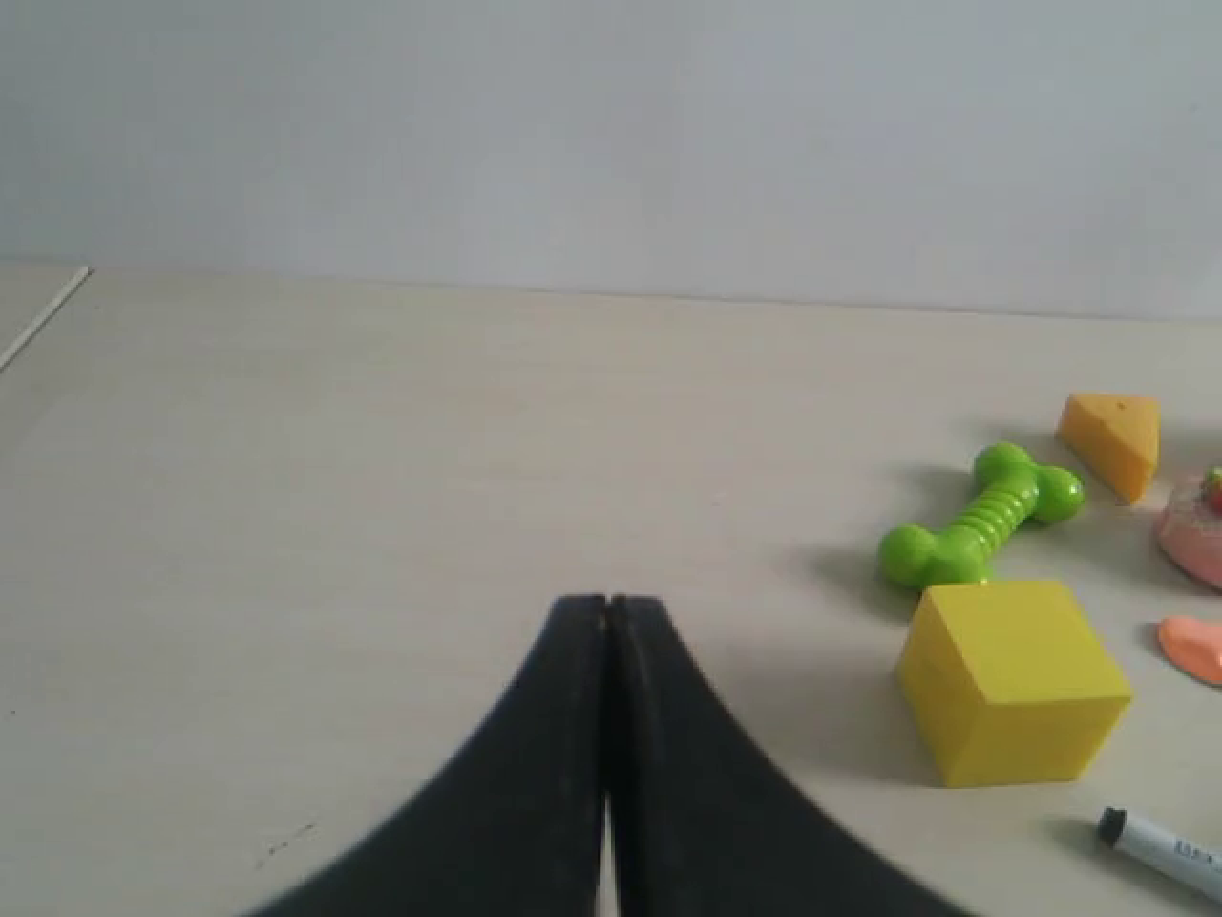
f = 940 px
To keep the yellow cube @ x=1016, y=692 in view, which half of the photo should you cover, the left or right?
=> left
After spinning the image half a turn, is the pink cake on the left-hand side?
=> yes
